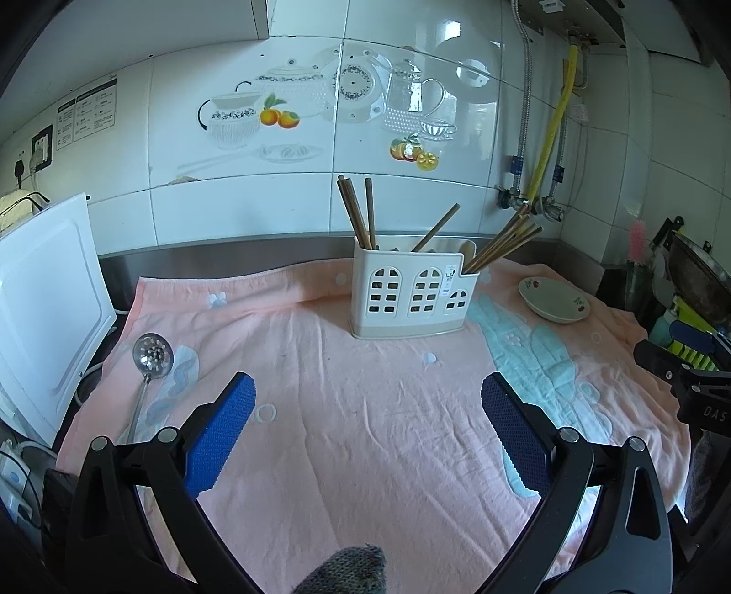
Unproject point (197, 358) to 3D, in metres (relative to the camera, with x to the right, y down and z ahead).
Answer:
(-0.238, 0.088, 0.331)

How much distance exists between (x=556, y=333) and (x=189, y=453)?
0.581 metres

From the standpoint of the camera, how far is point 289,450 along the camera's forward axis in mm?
248

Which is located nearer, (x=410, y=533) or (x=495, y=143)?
(x=410, y=533)

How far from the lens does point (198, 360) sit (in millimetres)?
329

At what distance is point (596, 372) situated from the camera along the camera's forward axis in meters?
0.362

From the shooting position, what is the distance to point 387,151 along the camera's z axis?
0.445 m

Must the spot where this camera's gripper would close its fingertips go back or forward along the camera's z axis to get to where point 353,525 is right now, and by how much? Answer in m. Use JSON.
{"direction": "forward", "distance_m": 0.055}

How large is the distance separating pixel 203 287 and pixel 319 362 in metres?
0.255

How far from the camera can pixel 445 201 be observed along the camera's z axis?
526 millimetres

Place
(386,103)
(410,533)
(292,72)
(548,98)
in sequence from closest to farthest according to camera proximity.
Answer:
(410,533)
(292,72)
(386,103)
(548,98)

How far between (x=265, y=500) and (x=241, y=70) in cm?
56.1

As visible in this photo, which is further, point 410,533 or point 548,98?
point 548,98

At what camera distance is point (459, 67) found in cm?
38.2

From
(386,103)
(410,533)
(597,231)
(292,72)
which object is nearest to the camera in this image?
(410,533)

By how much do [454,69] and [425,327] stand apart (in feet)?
1.582

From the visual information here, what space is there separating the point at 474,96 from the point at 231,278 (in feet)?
1.877

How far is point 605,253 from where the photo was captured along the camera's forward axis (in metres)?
0.531

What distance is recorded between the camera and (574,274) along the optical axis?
61.5 cm

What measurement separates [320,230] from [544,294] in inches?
20.54

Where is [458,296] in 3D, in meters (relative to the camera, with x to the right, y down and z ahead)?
(0.139, 0.002, 0.422)

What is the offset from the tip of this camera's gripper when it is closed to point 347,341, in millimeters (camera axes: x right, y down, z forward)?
(-30, 32, 281)

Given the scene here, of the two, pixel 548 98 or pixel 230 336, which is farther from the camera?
pixel 548 98

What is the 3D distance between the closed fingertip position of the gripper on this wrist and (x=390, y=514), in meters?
0.178

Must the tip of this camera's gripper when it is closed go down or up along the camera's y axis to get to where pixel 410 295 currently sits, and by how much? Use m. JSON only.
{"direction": "up", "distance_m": 0.035}

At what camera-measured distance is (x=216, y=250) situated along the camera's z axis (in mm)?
424

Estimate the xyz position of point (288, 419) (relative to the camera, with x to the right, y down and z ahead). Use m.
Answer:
(-0.089, 0.137, 0.281)
